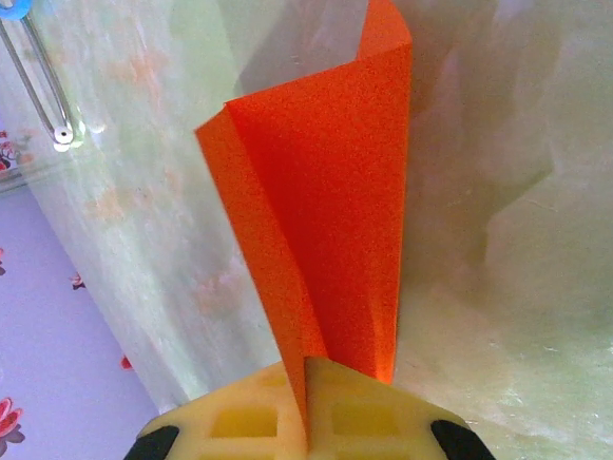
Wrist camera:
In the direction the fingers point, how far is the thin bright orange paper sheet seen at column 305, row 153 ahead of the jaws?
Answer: 2.0 centimetres
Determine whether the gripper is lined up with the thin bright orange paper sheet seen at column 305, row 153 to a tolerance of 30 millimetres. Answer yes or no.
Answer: No
